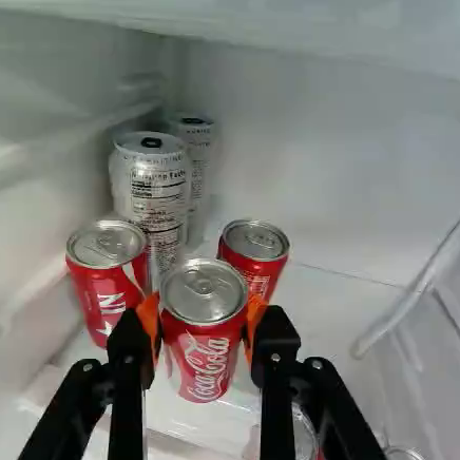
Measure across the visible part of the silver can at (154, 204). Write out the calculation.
Physical span ≈ 6.4 cm
Endpoints: (113, 204), (190, 204)
Span in pixels = 190 - 113 = 77 px
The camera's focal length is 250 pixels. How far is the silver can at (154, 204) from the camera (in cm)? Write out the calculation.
Distance from the camera = focal length * physical span / span in pixels = 250 * 6.4 / 77 = 20.8 cm
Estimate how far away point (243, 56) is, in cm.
25.0
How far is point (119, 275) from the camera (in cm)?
17.2
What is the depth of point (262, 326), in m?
0.129
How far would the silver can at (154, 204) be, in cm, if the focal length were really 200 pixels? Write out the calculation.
Distance from the camera = focal length * physical span / span in pixels = 200 * 6.4 / 77 = 16.6 cm
